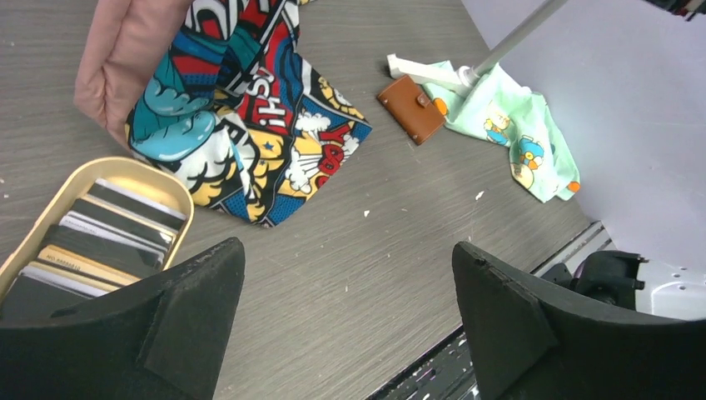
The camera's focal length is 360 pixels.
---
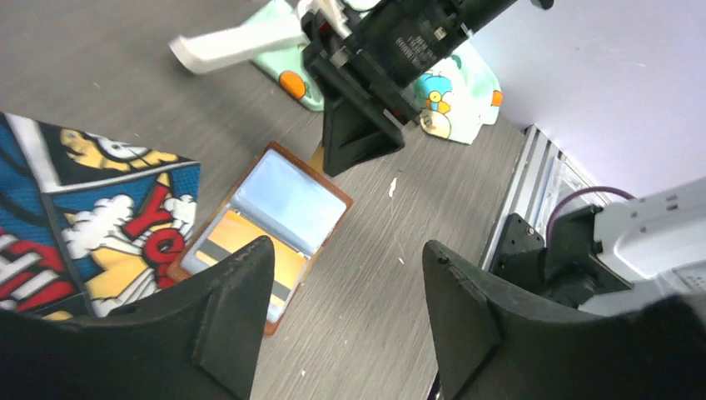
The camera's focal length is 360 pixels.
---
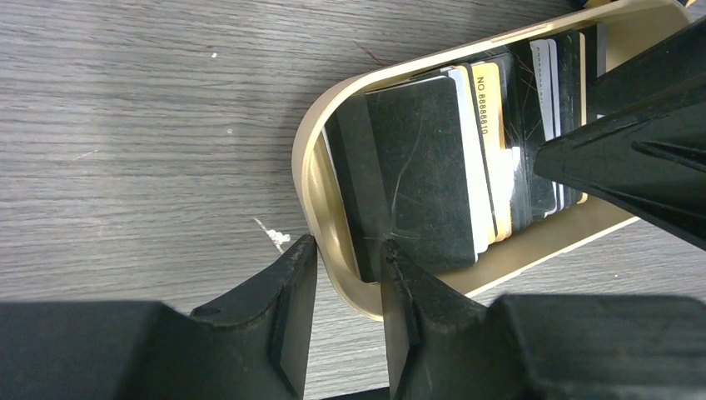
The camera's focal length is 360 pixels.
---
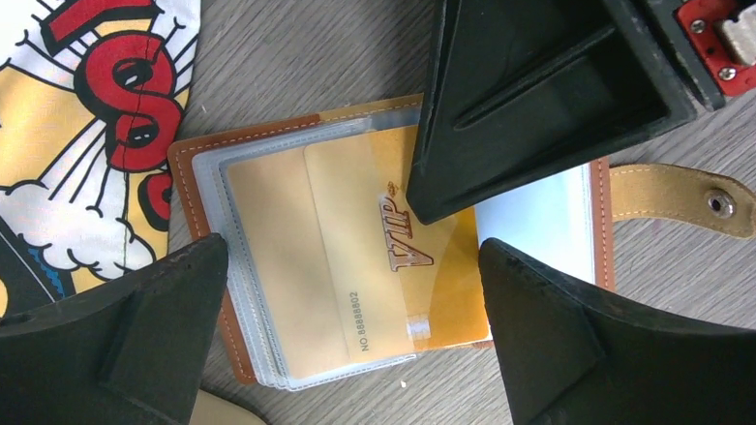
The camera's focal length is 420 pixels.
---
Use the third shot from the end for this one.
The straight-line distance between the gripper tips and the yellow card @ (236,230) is 0.195 meters.
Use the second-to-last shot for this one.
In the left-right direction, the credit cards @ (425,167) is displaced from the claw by 0.032 meters to the right.
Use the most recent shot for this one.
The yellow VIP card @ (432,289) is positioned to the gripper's right.
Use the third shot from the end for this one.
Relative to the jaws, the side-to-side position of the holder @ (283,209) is 0.063 meters to the left.
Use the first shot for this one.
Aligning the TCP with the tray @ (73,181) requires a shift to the left.
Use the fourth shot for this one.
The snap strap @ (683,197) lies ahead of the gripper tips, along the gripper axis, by 0.013 meters.
